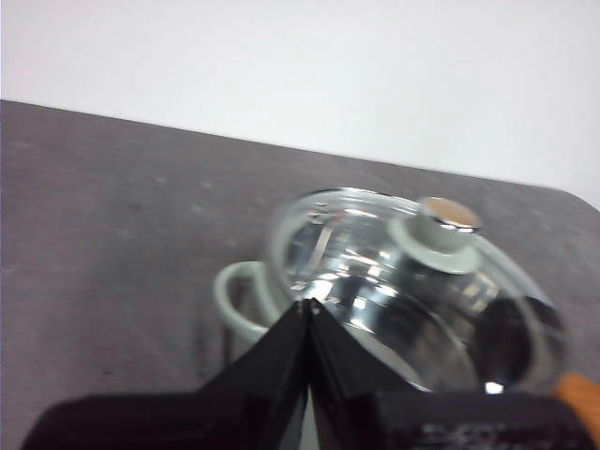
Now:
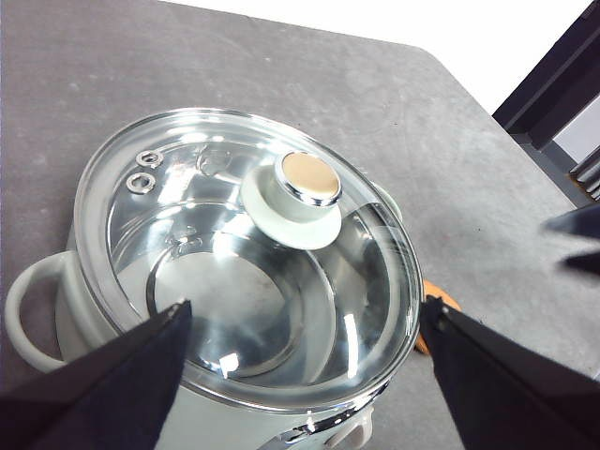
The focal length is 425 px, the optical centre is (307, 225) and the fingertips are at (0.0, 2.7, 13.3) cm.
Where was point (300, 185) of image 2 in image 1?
[443, 217]
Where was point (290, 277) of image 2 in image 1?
[422, 348]
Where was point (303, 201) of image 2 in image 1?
[446, 226]
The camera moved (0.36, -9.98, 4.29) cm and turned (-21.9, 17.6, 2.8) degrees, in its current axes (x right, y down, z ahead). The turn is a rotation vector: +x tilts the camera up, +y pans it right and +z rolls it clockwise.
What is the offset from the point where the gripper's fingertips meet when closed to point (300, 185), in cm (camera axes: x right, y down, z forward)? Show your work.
Same point in image 1: (443, 217)
Lens distortion: small
Without the rotation = (443, 217) rotated by (21.9, -17.6, -2.8) degrees = (307, 45)
Parallax in y = 45 - 185 = -140 px
Pixels from centre = 45 - 225 = -180 px
Depth = (focal length * move down - pixels from centre * move ahead) / parallax = (425 * (-9.98) - (-180) * 4.29) / (-140) = (-4241.5 - (-772.2)) / (-140) = -3469.3 / (-140) = 24.8 cm
Right of the camera = (x - centre x) * depth / focal length = (300 - 307) * 24.8 / 425 = -0.4 cm
Down from the camera = (y - centre y) * depth / focal length = (185 - 225) * 24.8 / 425 = -2.3 cm
From the fingertips = (right, down, depth) - fingertips = (-0.4, -2.3, 24.8) - (0.0, 2.7, 13.3) = (-0.4, -5.0, 11.5) cm
If I closed now, would that point be between the fingertips? no
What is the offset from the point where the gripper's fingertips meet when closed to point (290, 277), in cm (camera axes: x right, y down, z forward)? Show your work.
Same point in image 1: (422, 348)
Lens distortion: small
Without the rotation = (422, 348) rotated by (21.9, -17.6, -2.8) degrees = (287, 177)
Parallax in y = 177 - 277 = -100 px
Pixels from centre = 177 - 225 = -48 px
Depth = (focal length * move down - pixels from centre * move ahead) / parallax = (425 * (-9.98) - (-48) * 4.29) / (-100) = (-4241.5 - (-205.92)) / (-100) = -4035.58 / (-100) = 40.4 cm
Right of the camera = (x - centre x) * depth / focal length = (290 - 307) * 40.4 / 425 = -1.6 cm
Down from the camera = (y - centre y) * depth / focal length = (277 - 225) * 40.4 / 425 = 4.9 cm
From the fingertips = (right, down, depth) - fingertips = (-1.6, 4.9, 40.4) - (0.0, 2.7, 13.3) = (-1.6, 2.2, 27.1) cm
If I closed now, would that point be between the fingertips? no
